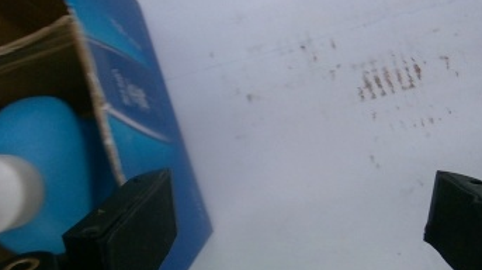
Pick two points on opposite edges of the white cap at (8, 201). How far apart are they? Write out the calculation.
Real size ≈ 3.2 cm
Endpoints: (8, 155), (8, 228)
Size in pixels = 228 − 155 = 73 px
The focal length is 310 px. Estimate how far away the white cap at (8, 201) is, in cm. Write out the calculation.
Depth = focal length × real size / size in pixels = 310 × 3.2 / 73 = 13.6 cm
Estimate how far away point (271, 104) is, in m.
0.32
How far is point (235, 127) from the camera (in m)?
0.32
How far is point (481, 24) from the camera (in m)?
0.33
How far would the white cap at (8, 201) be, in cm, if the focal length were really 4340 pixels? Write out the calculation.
Depth = focal length × real size / size in pixels = 4340 × 3.2 / 73 = 190.2 cm
